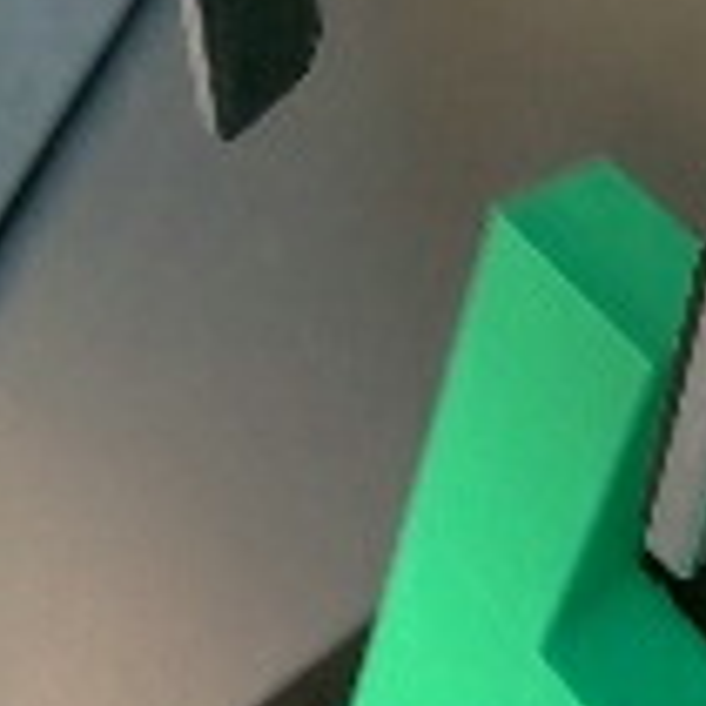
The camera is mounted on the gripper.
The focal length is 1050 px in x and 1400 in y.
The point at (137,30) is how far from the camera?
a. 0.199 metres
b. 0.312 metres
b
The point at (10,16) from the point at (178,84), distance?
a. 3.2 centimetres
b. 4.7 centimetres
b
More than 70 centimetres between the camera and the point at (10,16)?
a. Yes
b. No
b
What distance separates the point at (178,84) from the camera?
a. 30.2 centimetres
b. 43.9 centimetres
a
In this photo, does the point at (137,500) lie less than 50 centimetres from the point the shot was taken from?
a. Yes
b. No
a
